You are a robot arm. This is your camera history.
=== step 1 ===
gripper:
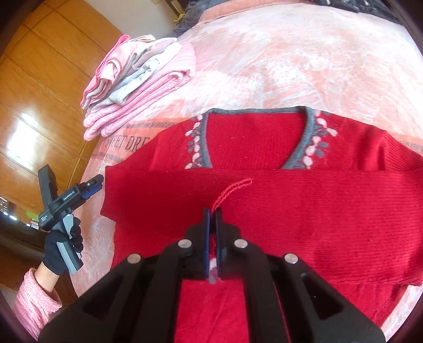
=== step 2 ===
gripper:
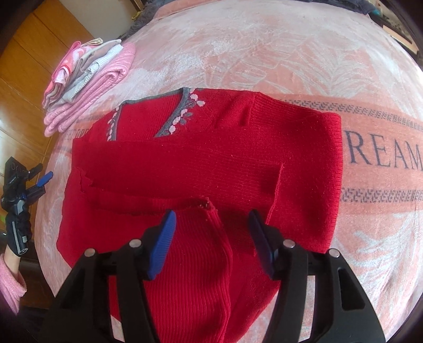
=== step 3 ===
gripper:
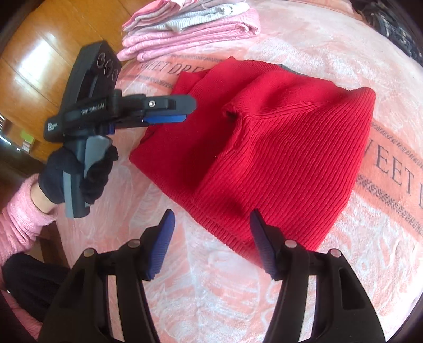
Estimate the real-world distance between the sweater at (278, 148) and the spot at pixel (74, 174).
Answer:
about 0.217 m
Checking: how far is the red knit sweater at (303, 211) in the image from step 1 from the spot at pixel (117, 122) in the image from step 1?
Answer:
about 0.554 m
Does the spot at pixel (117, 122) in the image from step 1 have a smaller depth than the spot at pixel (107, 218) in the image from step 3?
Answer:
no
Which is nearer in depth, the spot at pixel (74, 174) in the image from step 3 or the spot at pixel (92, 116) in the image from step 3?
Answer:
the spot at pixel (92, 116) in the image from step 3
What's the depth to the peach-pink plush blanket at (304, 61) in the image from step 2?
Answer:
about 0.185 m
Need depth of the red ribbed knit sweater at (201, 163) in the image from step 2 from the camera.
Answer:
about 0.164 m
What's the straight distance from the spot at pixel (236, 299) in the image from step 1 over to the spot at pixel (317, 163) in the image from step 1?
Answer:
about 0.170 m
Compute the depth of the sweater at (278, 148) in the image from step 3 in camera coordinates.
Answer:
about 0.139 m
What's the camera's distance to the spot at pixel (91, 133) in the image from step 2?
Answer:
about 0.304 m
